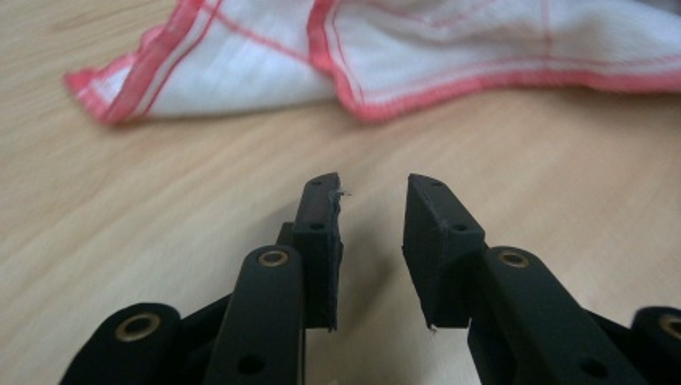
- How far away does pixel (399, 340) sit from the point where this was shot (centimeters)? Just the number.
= 10
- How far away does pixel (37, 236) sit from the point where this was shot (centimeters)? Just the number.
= 12
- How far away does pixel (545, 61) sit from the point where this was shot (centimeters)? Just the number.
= 16
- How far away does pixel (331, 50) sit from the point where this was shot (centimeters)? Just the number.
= 15
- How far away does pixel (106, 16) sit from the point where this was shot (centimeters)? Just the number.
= 16
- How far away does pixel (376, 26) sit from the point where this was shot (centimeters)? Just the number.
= 16
